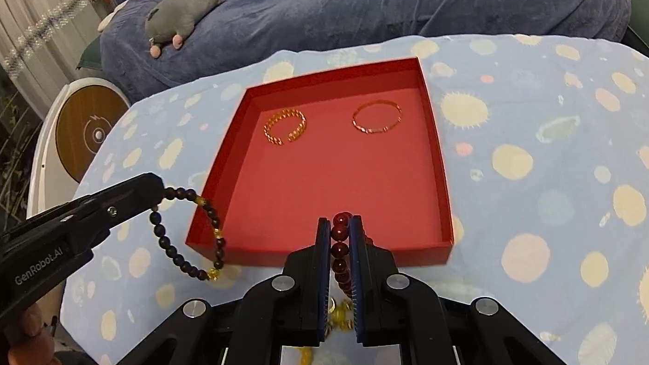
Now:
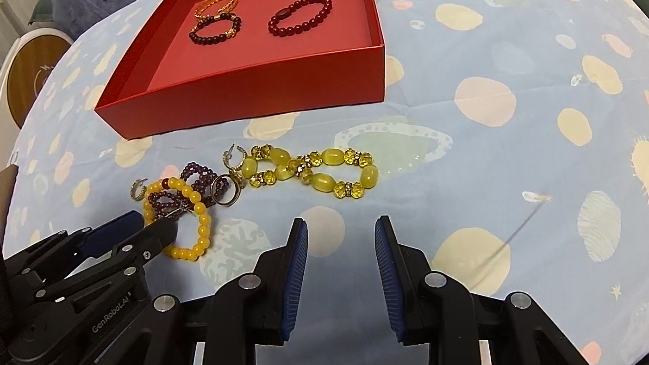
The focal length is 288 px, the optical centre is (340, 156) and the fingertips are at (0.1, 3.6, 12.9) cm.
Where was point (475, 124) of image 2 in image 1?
[514, 282]
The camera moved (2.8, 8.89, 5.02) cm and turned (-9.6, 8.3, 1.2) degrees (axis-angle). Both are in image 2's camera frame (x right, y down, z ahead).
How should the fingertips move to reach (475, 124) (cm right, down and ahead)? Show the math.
Same point in image 1: (514, 282)
Lens distortion: too large to triangulate
Depth ≈ 17.6 cm
Right of the camera ≈ 9.0 cm
Down from the camera ≈ -2.2 cm
From the fingertips = (right, down, depth) − fingertips = (9.0, -2.2, 17.6) − (0.1, 3.6, 12.9) = (8.9, -5.8, 4.7) cm
Would closing now pinch that exact spot? no
